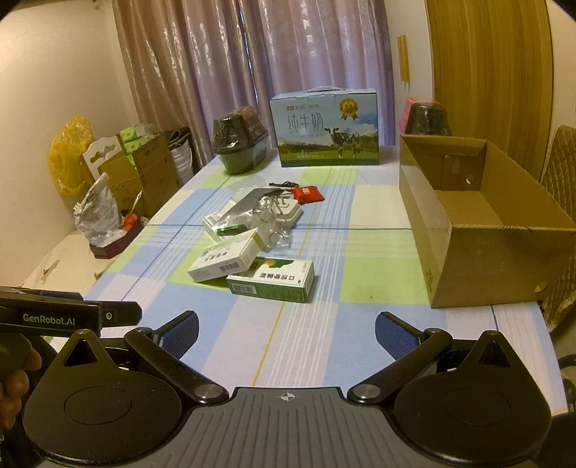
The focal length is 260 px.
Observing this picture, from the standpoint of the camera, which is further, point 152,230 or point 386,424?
point 152,230

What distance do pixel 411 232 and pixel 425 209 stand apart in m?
0.120

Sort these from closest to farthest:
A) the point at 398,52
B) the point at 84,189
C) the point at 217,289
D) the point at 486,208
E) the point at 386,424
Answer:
the point at 386,424 < the point at 217,289 < the point at 486,208 < the point at 398,52 < the point at 84,189

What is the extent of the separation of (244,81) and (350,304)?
1.564m

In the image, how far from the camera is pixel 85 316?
0.409 ft

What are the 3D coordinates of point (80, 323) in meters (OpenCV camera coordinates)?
(-0.122, 0.044, 0.122)

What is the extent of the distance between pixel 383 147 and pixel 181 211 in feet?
2.086

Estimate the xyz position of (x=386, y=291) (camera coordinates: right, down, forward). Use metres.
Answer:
(0.138, 0.059, 0.358)

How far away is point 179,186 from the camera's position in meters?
1.624

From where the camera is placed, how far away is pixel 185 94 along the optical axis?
1513mm

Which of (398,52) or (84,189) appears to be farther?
(84,189)

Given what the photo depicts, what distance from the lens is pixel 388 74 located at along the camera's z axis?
48.11 inches

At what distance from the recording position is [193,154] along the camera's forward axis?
176.3 cm

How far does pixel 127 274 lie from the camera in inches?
18.86

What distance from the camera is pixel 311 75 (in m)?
1.354

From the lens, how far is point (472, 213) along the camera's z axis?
458 mm

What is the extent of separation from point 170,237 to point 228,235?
168 mm

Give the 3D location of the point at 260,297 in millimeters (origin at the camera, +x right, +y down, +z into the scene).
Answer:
(-38, 70, 385)

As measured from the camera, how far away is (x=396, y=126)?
1390 mm

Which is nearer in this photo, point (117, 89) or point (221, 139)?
point (221, 139)

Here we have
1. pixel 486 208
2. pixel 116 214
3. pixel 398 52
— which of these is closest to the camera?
pixel 486 208

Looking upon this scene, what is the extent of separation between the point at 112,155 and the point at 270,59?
1.124m

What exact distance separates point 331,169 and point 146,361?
0.693 m
